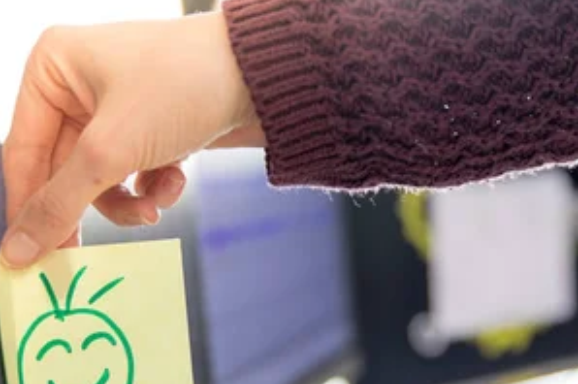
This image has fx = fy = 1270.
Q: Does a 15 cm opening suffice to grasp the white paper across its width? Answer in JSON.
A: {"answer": false}
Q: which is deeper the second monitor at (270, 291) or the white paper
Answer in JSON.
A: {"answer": "white paper"}
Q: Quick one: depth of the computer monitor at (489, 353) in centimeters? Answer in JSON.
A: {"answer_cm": 167}
